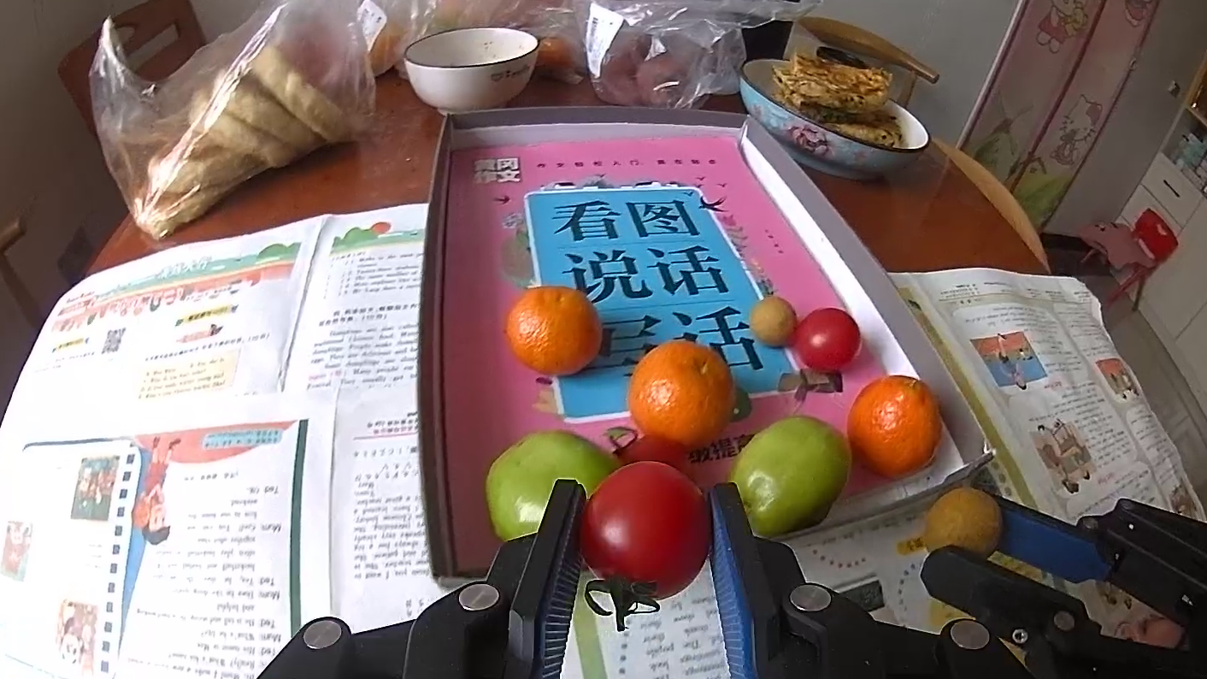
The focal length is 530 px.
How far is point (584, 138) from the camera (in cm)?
35.3
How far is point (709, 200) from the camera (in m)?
0.33
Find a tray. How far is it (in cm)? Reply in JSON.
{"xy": [678, 217], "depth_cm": 31.5}
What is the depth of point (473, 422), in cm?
20.3
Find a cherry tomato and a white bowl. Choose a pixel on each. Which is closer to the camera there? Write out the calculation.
Cherry tomato: at (825, 341), depth ≈ 23.3 cm
White bowl: at (473, 67), depth ≈ 33.3 cm
Compare the depths: 23.3 < 33.3
Answer: cherry tomato
